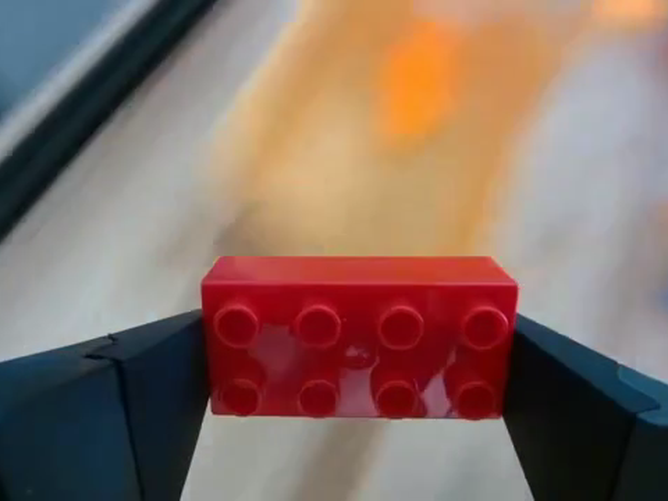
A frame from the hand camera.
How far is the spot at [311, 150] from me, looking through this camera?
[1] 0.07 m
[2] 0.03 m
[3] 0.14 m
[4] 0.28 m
[4]
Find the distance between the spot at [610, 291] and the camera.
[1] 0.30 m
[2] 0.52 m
[1]
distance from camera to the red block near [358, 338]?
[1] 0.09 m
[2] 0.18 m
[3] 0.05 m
[1]
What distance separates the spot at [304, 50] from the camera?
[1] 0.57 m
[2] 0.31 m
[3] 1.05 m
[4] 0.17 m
[2]
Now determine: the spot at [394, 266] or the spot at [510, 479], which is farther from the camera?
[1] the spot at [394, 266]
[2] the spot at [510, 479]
[2]
